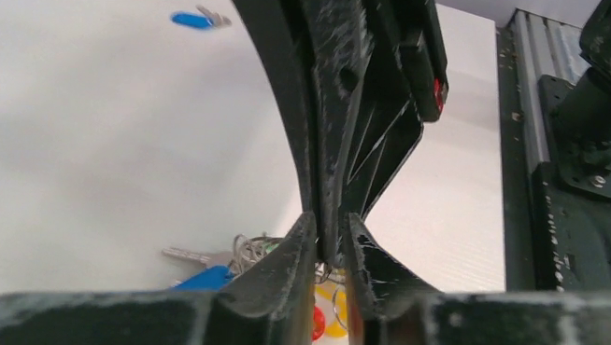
the spot at pixel (x=120, y=42) minus the spot at pixel (x=277, y=291) depth = 0.345 m
excess range of the spot at pixel (x=419, y=200) relative to the spot at pixel (x=317, y=198) = 0.162 m
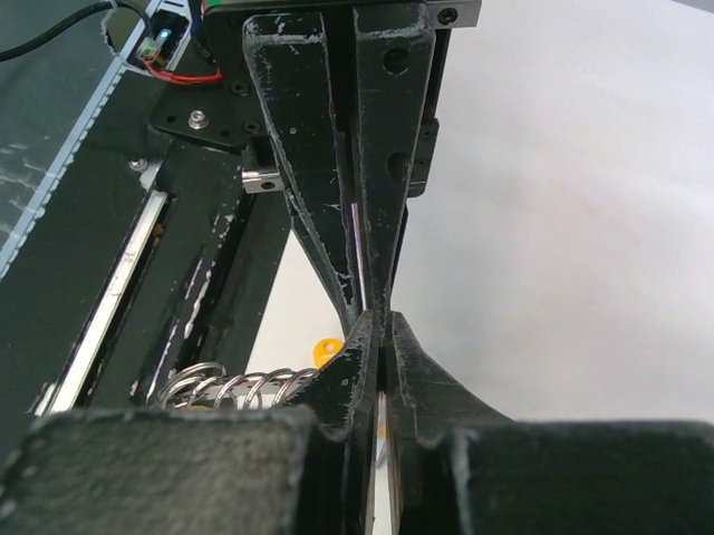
the spot at pixel (x=665, y=412) minus the spot at pixel (x=321, y=392) depth = 0.240 m
